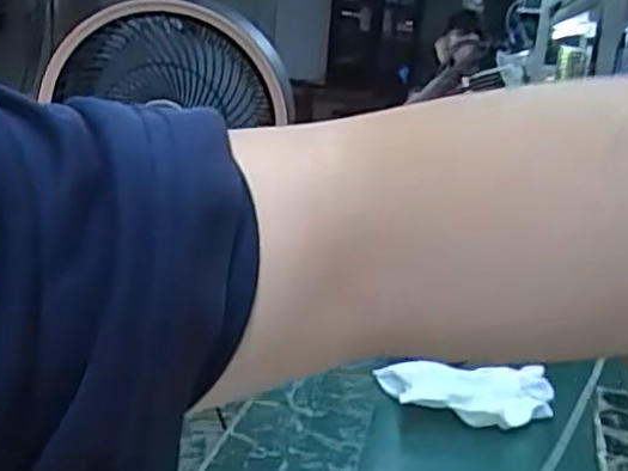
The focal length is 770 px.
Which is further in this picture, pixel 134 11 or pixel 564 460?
pixel 134 11

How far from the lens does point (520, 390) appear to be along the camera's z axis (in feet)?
1.875

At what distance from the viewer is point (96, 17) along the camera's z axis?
0.720 metres

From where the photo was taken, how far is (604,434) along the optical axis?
21.61 inches

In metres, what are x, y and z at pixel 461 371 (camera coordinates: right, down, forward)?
(0.108, 0.100, 0.572)

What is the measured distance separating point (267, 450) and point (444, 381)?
0.472 ft

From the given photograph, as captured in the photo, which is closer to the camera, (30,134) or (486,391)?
(30,134)

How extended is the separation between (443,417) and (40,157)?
44.5 centimetres

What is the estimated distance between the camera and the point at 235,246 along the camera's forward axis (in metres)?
0.195

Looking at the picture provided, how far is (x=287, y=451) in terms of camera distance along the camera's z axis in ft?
1.617

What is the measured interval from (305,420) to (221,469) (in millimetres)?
89

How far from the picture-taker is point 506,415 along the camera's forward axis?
0.544 metres

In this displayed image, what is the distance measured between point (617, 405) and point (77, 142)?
1.707 ft

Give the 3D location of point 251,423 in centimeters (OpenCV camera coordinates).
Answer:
(-4.2, 12.7, 51.8)

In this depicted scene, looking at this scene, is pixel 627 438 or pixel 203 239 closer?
pixel 203 239

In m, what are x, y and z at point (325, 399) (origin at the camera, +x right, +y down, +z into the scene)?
(0.009, 0.122, 0.574)

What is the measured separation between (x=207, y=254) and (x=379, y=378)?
0.424m

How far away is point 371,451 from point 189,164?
0.365m

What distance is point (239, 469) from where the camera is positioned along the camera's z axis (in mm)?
466

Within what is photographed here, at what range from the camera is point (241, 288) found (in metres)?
0.198

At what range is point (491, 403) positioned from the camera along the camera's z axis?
1.809ft

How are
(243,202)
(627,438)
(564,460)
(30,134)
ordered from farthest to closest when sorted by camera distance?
(627,438) → (564,460) → (243,202) → (30,134)

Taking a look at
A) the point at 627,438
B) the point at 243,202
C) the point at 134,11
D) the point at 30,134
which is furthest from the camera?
the point at 134,11
